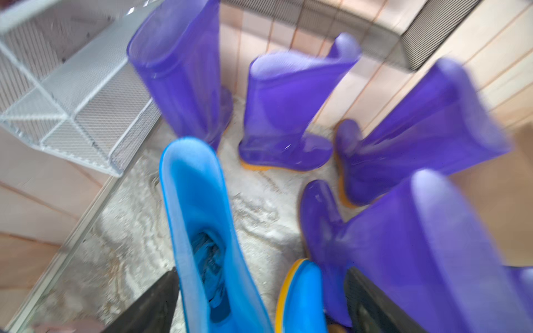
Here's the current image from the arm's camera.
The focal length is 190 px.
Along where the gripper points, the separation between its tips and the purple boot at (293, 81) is 168 mm.
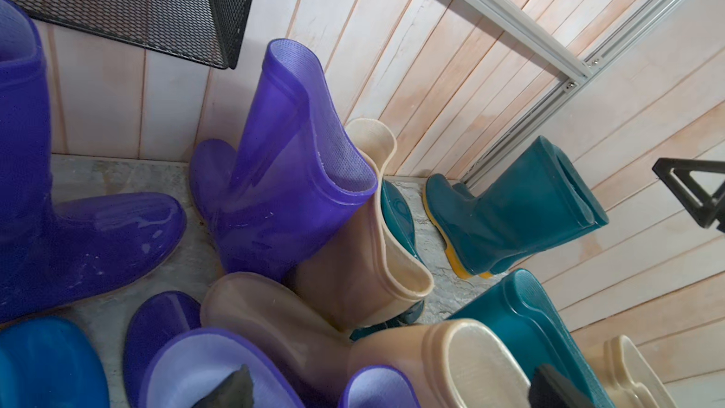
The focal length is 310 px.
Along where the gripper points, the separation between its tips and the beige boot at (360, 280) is 141 mm.
